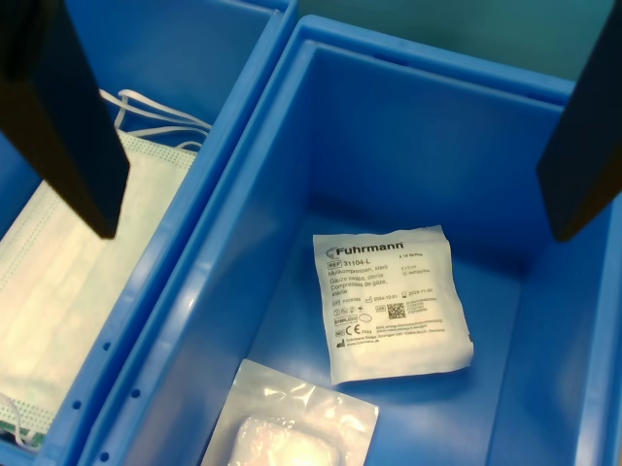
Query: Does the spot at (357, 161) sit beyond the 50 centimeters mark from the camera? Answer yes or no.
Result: No
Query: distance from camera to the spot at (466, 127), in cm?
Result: 27.3 centimeters
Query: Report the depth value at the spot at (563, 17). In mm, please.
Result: 295 millimeters
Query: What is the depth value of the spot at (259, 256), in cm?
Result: 27.4 centimeters
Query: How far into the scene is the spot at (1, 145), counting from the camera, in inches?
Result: 12.9 inches
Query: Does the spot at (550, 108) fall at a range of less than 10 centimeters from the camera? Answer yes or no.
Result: No
